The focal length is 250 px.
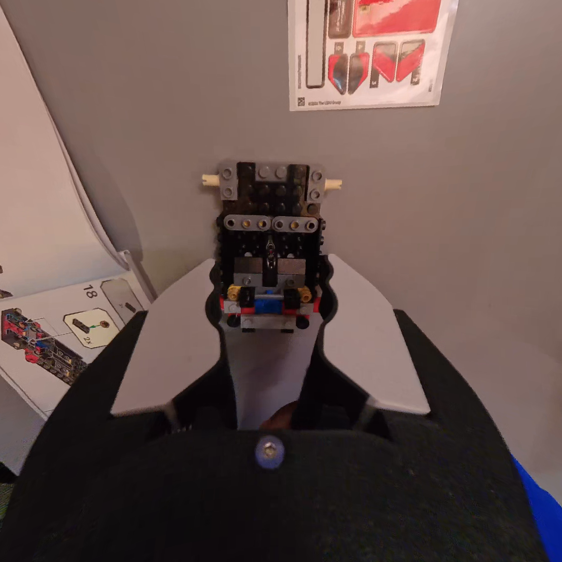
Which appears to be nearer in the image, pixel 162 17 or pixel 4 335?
pixel 162 17

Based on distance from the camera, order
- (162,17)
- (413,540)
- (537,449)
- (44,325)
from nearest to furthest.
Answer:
(413,540) < (162,17) < (44,325) < (537,449)

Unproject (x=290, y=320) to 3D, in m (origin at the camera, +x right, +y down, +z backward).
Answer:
(0.005, 0.023, -0.145)

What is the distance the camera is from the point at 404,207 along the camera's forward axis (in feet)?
0.443

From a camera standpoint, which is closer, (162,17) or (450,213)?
(162,17)

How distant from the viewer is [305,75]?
0.353 ft

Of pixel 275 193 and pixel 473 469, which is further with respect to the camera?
pixel 275 193

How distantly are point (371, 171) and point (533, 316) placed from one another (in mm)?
148

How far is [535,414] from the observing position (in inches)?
8.41

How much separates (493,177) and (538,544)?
14.4 centimetres

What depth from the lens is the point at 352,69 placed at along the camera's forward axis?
0.107 meters

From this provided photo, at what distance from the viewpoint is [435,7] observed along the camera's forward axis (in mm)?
99

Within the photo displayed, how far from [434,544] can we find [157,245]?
0.489 feet

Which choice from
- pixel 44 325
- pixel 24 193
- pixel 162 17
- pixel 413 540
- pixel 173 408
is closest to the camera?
pixel 413 540

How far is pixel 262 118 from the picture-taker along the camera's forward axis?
0.114 meters

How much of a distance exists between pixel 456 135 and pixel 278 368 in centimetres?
16.9

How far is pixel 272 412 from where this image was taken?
204mm

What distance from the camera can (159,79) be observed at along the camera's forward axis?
0.106 m

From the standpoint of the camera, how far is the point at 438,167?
4.97 inches

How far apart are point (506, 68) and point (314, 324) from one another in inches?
5.98

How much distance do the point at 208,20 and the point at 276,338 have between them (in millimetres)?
162

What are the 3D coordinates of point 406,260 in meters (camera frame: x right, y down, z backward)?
(0.073, -0.012, -0.149)

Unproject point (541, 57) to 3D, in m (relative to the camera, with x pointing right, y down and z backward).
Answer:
(0.109, -0.094, -0.108)
